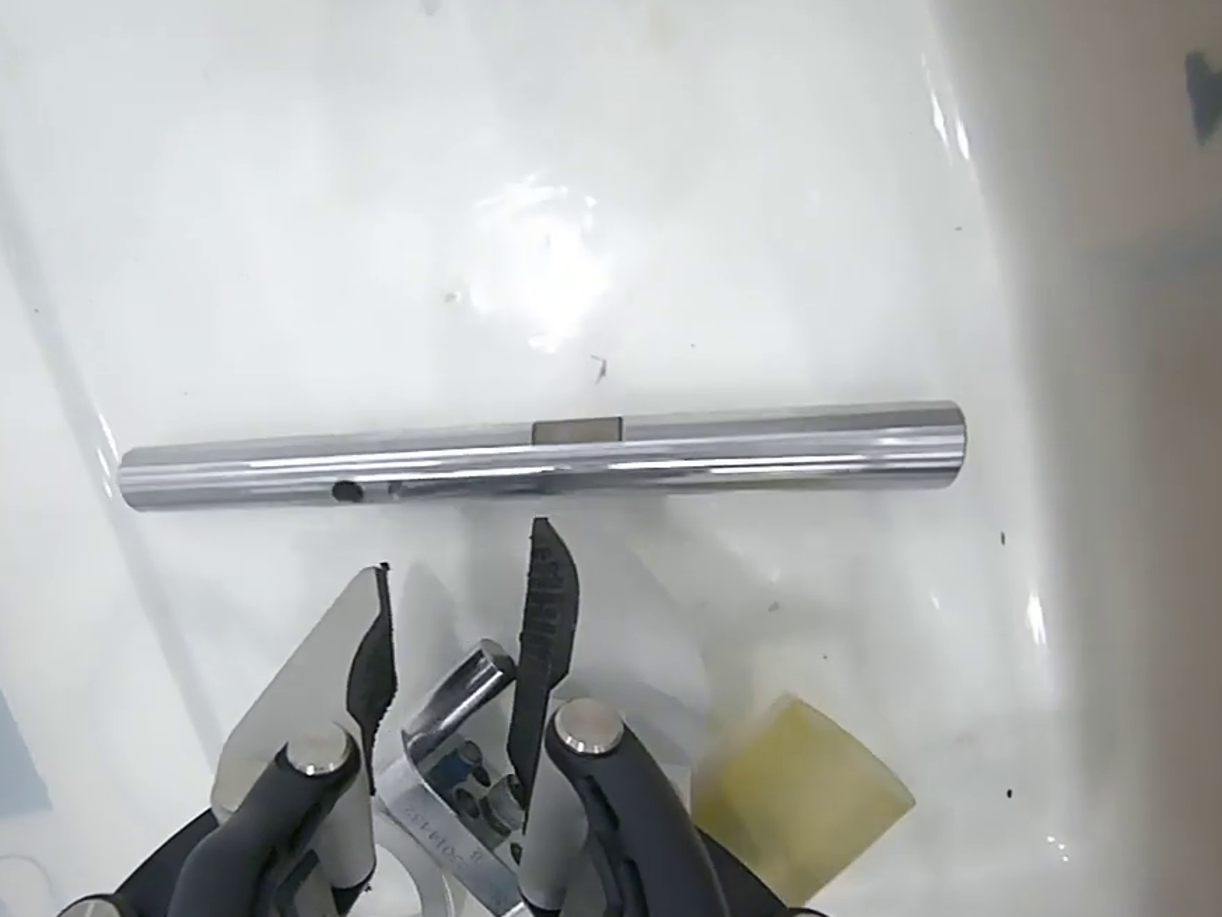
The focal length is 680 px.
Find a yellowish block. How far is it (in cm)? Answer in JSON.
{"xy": [805, 793], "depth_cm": 12.8}
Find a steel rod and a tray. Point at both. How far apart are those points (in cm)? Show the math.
Steel rod: pixel (539, 454), depth ≈ 13.0 cm
Tray: pixel (458, 136), depth ≈ 12.7 cm
Offset across the image ≈ 6.2 cm
Depth offset = 13.0 − 12.7 = 0.3 cm
Straight-line distance = √(offset across the image² + depth offset²) = √(6.2² + 0.3²) = 6.2 cm
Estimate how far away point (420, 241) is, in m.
0.132
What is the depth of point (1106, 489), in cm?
11.0
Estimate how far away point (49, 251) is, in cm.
14.9
